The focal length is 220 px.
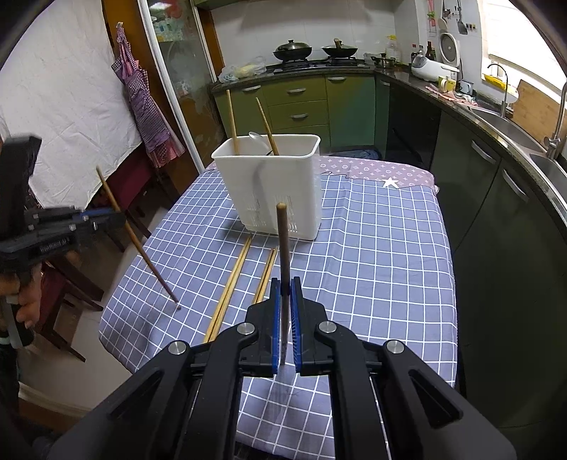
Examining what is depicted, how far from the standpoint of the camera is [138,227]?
4.227ft

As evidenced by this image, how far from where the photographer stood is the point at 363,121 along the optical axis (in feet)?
5.14

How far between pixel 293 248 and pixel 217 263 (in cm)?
13.3

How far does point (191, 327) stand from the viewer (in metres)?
0.28

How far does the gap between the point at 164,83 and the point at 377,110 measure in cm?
152.6

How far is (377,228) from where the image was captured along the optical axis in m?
0.35

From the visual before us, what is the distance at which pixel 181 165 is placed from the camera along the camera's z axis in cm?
135.0

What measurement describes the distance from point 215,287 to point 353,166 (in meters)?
0.40

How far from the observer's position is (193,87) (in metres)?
1.18

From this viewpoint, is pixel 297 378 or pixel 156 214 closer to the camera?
pixel 297 378

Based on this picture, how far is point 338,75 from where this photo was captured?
4.196 ft

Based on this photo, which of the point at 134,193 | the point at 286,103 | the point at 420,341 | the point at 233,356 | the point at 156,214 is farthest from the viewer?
the point at 156,214

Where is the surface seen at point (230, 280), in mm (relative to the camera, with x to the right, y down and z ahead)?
(-79, 72, 327)

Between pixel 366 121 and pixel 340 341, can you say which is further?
pixel 366 121

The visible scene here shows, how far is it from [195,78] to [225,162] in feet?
4.82

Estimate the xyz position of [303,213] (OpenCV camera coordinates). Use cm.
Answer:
(3.1, -2.8, 30.9)

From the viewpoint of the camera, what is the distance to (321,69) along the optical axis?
1.26m
